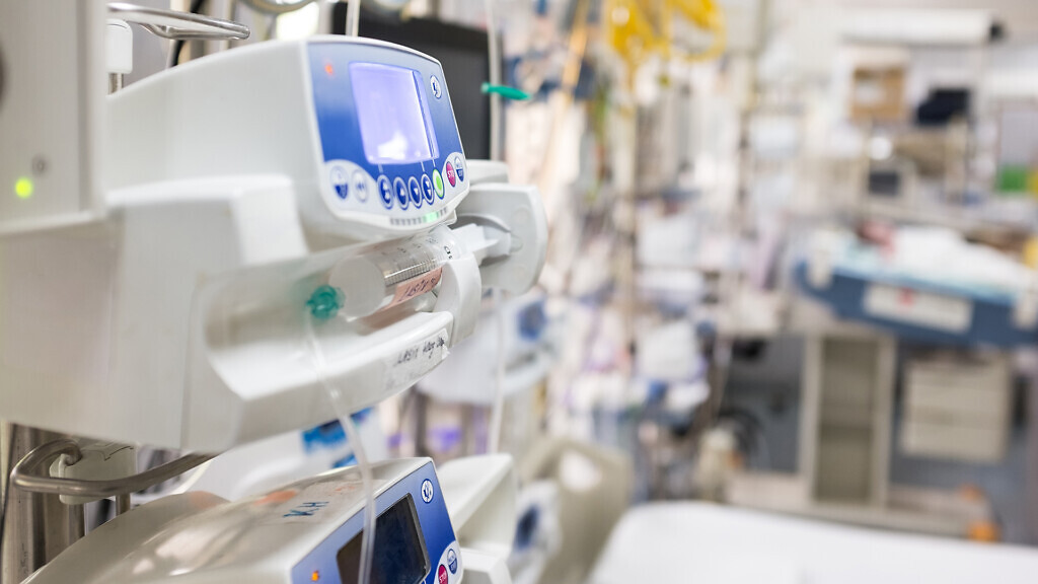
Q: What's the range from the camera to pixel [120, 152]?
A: Estimated at 71 cm.
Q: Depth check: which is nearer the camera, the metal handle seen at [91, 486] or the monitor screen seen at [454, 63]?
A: The metal handle is in front.
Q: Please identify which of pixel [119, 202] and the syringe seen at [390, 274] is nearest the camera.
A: Pixel [119, 202] is closer.
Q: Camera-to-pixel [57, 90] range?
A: Somewhere near 64 cm.
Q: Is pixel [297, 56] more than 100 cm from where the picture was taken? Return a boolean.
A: False
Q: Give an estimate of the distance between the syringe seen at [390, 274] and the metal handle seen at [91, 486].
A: ~24 cm
